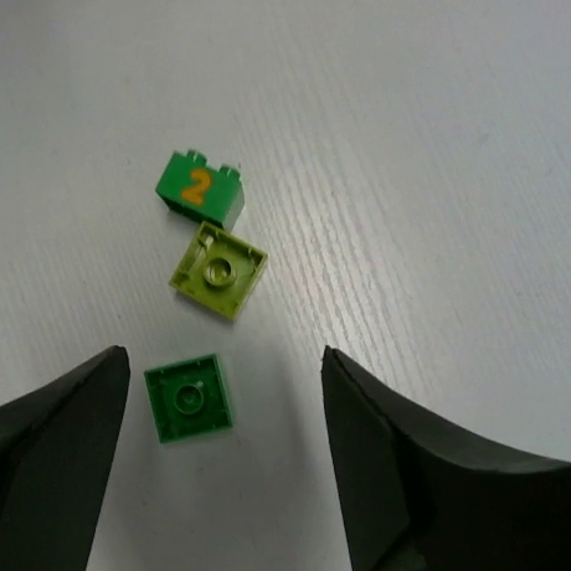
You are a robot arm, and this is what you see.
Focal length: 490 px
Given a maximum fingertip travel of 4 centimeters, is the yellow-green lego seen at <217, 268> out of reach of the gripper?
yes

From the camera's view, does the dark green lego seen at <189, 397> sit left or right of the gripper?
left

In the image, should the dark green lego seen at <189, 397> move up or down to reach the yellow-green lego seen at <217, 268>?
up

